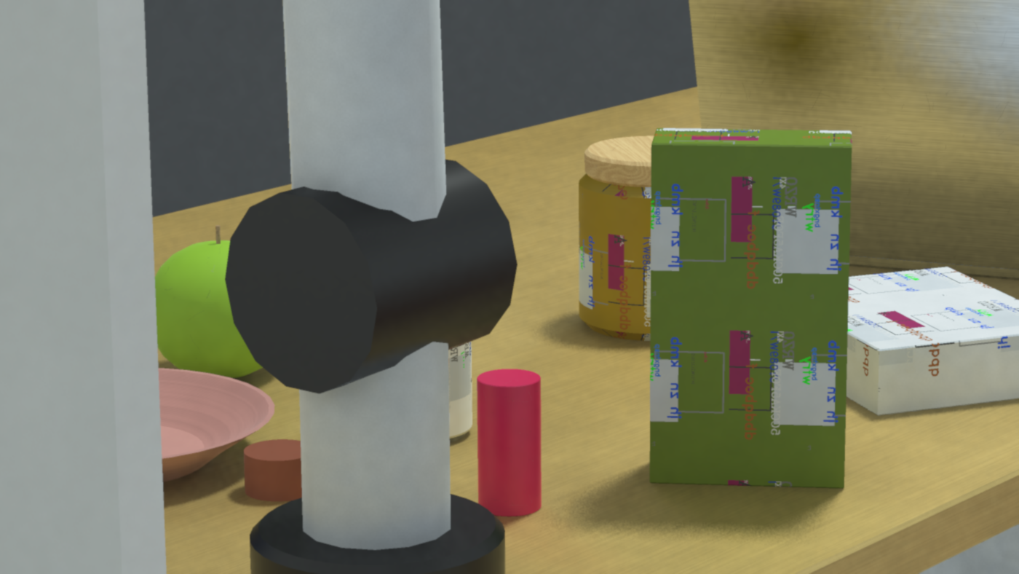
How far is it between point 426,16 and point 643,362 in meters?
0.487

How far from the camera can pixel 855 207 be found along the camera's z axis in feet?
6.036

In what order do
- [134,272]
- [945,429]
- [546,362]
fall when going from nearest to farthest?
[134,272] → [945,429] → [546,362]

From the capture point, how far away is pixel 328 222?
1.191 m

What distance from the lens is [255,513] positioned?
4.581ft

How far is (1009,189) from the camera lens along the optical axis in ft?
5.884

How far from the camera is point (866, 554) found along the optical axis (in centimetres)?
135.1

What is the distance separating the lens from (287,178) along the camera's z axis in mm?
4015

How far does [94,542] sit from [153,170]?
3.012 meters

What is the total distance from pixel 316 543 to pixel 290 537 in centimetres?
1.4

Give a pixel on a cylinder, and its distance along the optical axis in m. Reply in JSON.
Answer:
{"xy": [509, 441], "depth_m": 1.380}

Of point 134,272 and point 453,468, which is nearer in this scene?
point 134,272

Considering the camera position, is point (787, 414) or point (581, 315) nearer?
point (787, 414)

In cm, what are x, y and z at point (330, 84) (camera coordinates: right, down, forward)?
(-7.4, -8.4, 119.5)

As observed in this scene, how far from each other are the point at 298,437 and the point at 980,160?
51.3cm

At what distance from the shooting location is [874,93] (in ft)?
5.875

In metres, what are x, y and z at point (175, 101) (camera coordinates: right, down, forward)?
(-0.458, -0.253, 3.941)

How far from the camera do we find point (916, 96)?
5.845 feet
